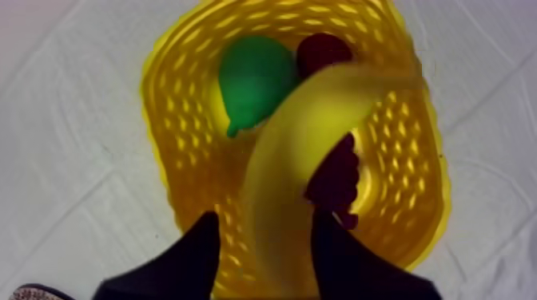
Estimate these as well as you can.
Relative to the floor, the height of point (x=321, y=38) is 4 cm.
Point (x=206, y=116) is 4 cm above the floor.
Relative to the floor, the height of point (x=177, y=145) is 9 cm.
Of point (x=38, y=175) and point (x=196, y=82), point (x=38, y=175) is lower.
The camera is 29 cm above the floor.
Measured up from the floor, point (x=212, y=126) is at 4 cm.
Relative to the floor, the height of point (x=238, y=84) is 6 cm.
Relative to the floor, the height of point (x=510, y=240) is 0 cm.
